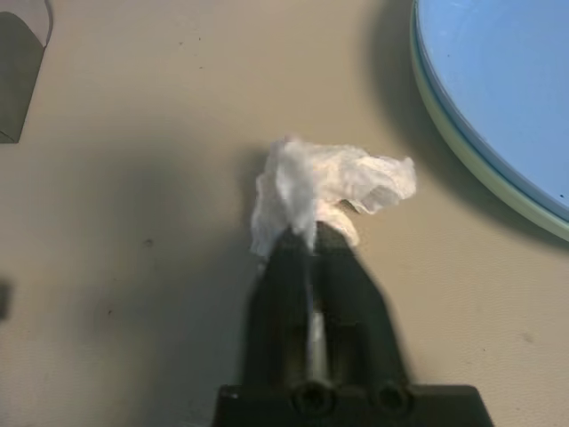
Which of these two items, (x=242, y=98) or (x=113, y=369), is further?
(x=242, y=98)

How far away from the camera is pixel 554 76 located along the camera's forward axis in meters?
0.165

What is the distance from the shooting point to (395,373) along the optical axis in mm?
69

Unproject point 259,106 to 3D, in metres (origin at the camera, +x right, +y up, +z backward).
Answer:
(-0.009, 0.051, -0.166)

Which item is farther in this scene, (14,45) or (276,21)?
(276,21)

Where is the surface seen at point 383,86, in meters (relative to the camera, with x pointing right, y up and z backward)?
(0.052, 0.062, -0.171)

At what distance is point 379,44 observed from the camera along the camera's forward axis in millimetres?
182

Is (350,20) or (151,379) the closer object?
(151,379)

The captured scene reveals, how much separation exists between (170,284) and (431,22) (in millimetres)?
154

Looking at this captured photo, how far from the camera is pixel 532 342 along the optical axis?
0.126 meters

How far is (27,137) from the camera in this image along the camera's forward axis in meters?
0.159

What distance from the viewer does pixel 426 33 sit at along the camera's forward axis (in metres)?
0.140

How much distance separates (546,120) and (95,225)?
20.2 centimetres

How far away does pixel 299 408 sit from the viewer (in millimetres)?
60

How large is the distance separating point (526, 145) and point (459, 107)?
0.051 meters

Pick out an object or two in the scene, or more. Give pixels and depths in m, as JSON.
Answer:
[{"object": "stacked plates", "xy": [498, 99], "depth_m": 0.159}]

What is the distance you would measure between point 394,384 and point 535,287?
106mm

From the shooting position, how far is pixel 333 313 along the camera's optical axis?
84 millimetres
